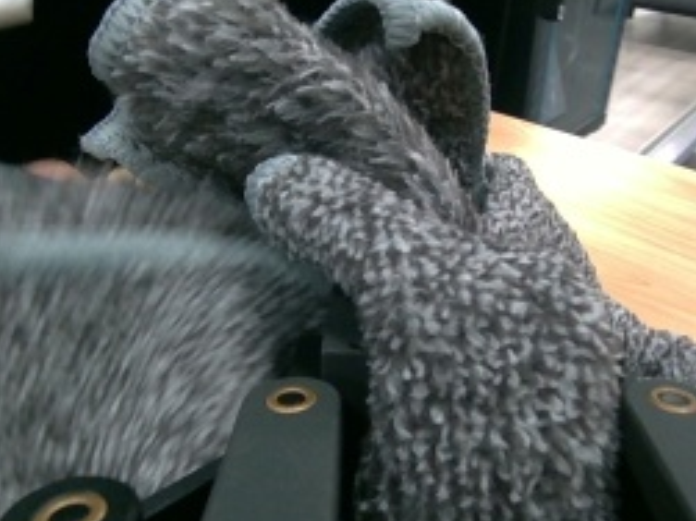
Operator: Quick check: how far is the spot at x=578, y=145 from the cloth at x=478, y=353?
Robot: around 517 millimeters
Operator: Camera distance of the spot at x=439, y=181?
Robot: around 98 millimeters
Operator: Camera distance of the cloth at x=478, y=353?
Robot: around 68 millimeters
Operator: Quick sanity check: the spot at x=87, y=375 more than 160 millimeters out from the camera? Write 1 for yes and 0 for no.
Robot: 0
Operator: Which is closest to the camera between the spot at x=578, y=145 and the spot at x=37, y=389?
Robot: the spot at x=37, y=389
